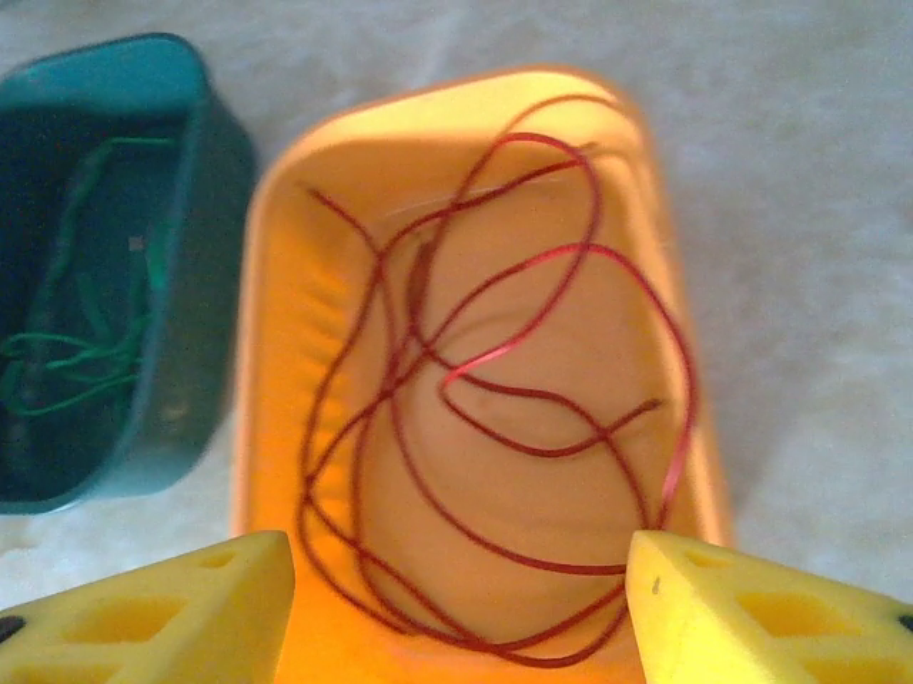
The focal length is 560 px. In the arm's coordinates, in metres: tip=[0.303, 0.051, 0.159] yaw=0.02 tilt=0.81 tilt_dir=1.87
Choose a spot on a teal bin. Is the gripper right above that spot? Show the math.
Teal bin: pixel (129, 164)
Spot straight below the gripper: (558, 544)
Offset right in the image ~ -0.258 m
Offset up in the image ~ 0.229 m
Image right, in the arm's axes = (cos(yaw), sin(yaw)) = (cos(0.02), sin(0.02)) = (1.000, 0.020)
Image up, in the arm's axes = (-sin(yaw), cos(yaw)) = (-0.020, 1.000)
Move = offset right * image right + offset up * image up = -0.258 * (1.000, 0.020) + 0.229 * (-0.020, 1.000) = (-0.263, 0.224) m
Goal = tip + move = (0.303, 0.051) + (-0.263, 0.224) = (0.040, 0.275) m
Distance to move = sqrt((-0.263)**2 + 0.224**2) = 0.345 m
Lined up (within 0.02 m)? 0.345 >= 0.02, so no
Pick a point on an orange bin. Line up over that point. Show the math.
Orange bin: pixel (391, 160)
Spot straight below the gripper: (558, 544)
Offset right in the image ~ -0.063 m
Offset up in the image ~ 0.168 m
Image right, in the arm's axes = (cos(yaw), sin(yaw)) = (cos(0.02), sin(0.02)) = (1.000, 0.020)
Image up, in the arm's axes = (-sin(yaw), cos(yaw)) = (-0.020, 1.000)
Move = offset right * image right + offset up * image up = -0.063 * (1.000, 0.020) + 0.168 * (-0.020, 1.000) = (-0.066, 0.167) m
Goal = tip + move = (0.303, 0.051) + (-0.066, 0.167) = (0.237, 0.218) m
Distance to move = sqrt((-0.066)**2 + 0.167**2) = 0.180 m
Already lined up (within 0.02 m)? 0.180 >= 0.02, so no
